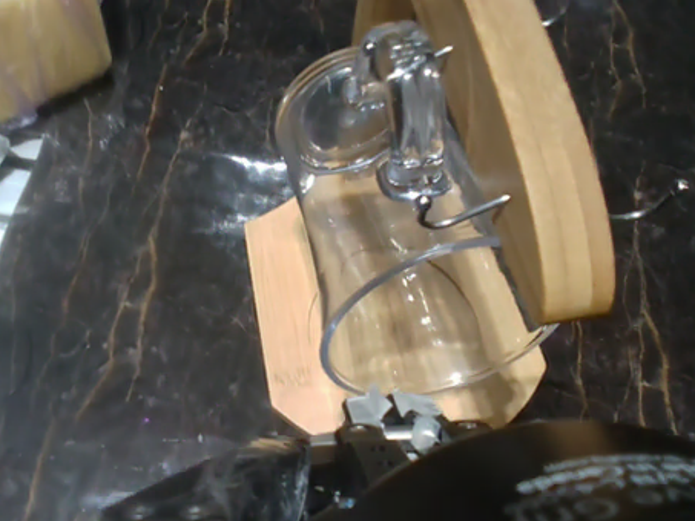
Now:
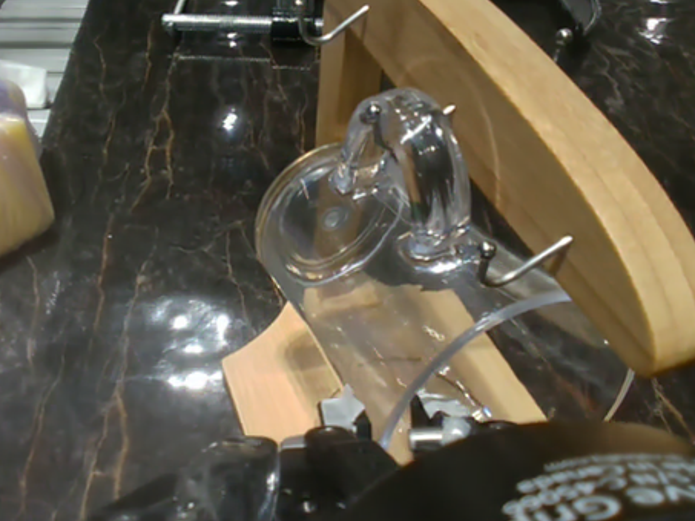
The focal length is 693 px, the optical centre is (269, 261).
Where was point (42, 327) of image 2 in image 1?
[92, 168]
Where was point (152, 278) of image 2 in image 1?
[195, 135]
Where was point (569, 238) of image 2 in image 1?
[508, 196]
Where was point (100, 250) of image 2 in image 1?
[150, 101]
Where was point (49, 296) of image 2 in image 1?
[101, 139]
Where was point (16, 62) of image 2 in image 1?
out of view
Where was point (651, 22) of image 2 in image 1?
out of view
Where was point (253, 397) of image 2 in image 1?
[268, 260]
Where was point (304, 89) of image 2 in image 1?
out of view
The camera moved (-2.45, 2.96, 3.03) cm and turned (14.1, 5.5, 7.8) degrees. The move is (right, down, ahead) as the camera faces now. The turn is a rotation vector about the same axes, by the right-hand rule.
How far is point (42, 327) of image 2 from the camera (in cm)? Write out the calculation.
Same point in image 1: (92, 168)
Lens distortion: small
With the camera's turn undone = (92, 168) rotated by (-14.1, -5.5, -7.8) degrees = (19, 369)
Disparity in y = 369 - 327 = 42 px
Pixels from centre = 369 - 261 = 108 px
Depth = (focal length * move down - pixels from centre * move ahead) / disparity = (693 * 2.96 - 108 * 3.03) / 42 = (2051.28 - 327.24) / 42 = 1724.04 / 42 = 41.0 cm
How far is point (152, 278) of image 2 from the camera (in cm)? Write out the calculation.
Same point in image 1: (195, 135)
Lens distortion: small
With the camera's turn undone = (195, 135) rotated by (-14.1, -5.5, -7.8) degrees = (123, 322)
Disparity in y = 322 - 278 = 44 px
Pixels from centre = 322 - 261 = 61 px
Depth = (focal length * move down - pixels from centre * move ahead) / disparity = (693 * 2.96 - 61 * 3.03) / 44 = (2051.28 - 184.83) / 44 = 1866.45 / 44 = 42.4 cm
